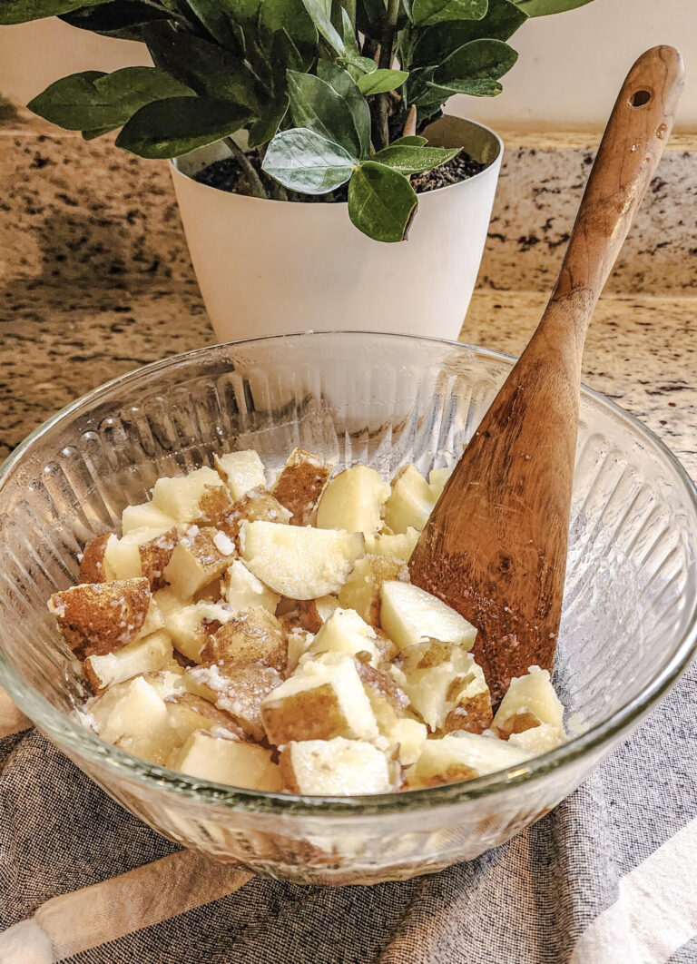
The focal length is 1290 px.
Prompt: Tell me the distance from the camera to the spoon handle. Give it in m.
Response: 0.519

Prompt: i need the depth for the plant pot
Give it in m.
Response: 0.572

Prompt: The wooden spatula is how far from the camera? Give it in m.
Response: 0.514

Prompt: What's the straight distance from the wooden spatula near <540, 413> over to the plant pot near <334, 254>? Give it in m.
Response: 0.125

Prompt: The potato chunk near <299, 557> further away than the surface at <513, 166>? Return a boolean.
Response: False

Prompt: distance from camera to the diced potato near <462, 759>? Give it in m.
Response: 0.415

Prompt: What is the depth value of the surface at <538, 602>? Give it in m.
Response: 0.503

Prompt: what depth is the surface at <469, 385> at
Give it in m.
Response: 0.590

